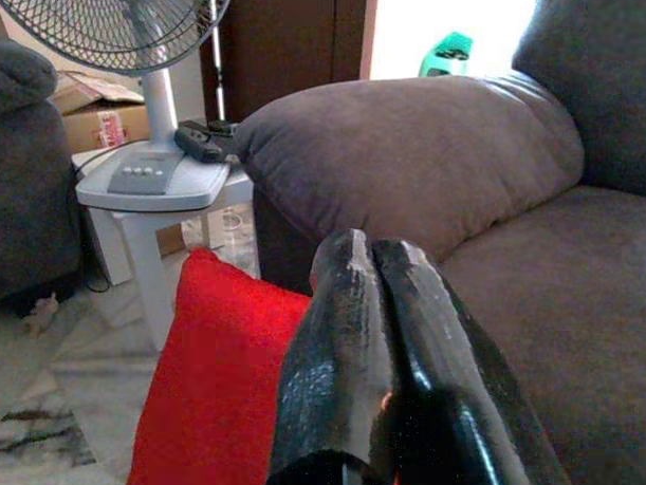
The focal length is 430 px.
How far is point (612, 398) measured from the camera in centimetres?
32.3

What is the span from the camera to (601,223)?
512 mm

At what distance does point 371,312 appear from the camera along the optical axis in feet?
0.21

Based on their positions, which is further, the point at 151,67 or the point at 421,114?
the point at 151,67

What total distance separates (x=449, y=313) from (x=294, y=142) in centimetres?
37.9

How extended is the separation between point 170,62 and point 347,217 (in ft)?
1.27

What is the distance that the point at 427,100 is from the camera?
50.4 centimetres

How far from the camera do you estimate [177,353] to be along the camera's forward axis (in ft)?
1.41

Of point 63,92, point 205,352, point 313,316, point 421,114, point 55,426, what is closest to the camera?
point 313,316

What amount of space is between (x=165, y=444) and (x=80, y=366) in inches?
21.18

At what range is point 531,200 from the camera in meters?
0.55

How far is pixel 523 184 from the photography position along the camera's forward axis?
0.54 metres

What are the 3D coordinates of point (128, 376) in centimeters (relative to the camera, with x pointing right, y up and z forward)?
(-37.9, -26.1, 82.1)

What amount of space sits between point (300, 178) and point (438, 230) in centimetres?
14.6

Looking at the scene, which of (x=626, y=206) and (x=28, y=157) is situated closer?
(x=626, y=206)

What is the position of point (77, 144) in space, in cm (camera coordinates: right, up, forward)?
(-53.2, 21.4, 91.0)

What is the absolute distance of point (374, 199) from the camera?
0.39m

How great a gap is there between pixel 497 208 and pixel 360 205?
7.81 inches

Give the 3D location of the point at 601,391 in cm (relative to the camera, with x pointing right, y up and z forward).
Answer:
(21.3, -11.4, 32.8)

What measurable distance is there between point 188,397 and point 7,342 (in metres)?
0.71

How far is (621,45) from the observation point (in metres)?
0.63

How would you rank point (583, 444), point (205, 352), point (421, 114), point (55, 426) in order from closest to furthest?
point (583, 444)
point (205, 352)
point (421, 114)
point (55, 426)

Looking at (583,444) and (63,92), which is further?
(63,92)
